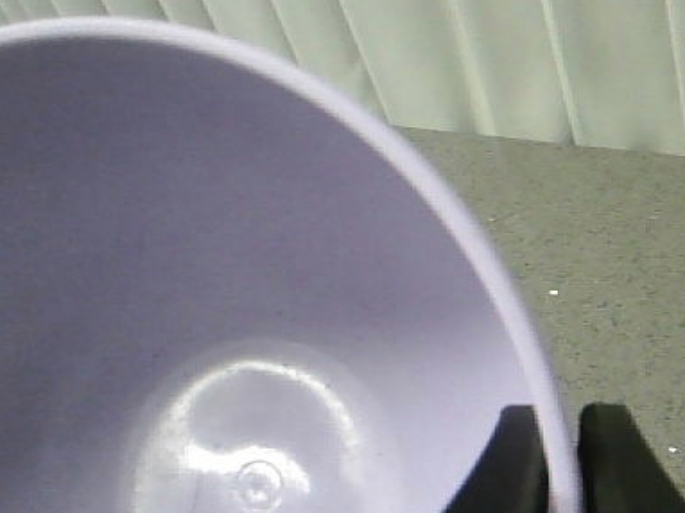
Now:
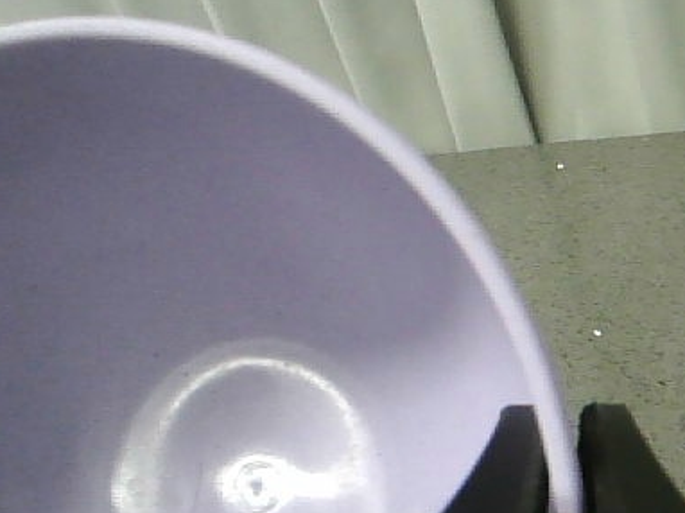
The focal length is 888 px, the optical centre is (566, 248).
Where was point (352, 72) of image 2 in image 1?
[681, 55]
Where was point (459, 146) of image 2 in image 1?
out of view
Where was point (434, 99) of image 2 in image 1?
out of view
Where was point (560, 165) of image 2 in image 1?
out of view
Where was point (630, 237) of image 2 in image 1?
out of view
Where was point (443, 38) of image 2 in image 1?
out of view
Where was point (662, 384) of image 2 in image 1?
out of view
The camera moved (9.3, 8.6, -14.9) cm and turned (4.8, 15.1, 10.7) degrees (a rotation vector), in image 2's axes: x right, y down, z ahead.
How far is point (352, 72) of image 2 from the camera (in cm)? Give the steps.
In image 1: (681, 55)
Lens distortion: small
Without the rotation = (681, 55) rotated by (-4.8, -15.1, -10.7) degrees = (416, 135)
Parallax in x = 416 − 352 = 64 px
Pixels from centre = 416 − 566 = -150 px
Depth = (focal length × move right − pixels from centre × move ahead) / parallax = (888 × 9.3 − (-150) × (-14.9)) / 64 = (8258.4 − 2235) / 64 = 6023.4 / 64 = 94.1 cm
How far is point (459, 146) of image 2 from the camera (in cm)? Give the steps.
In image 1: out of view, so can't triangulate
Depth by eye ≈ 98.3 cm
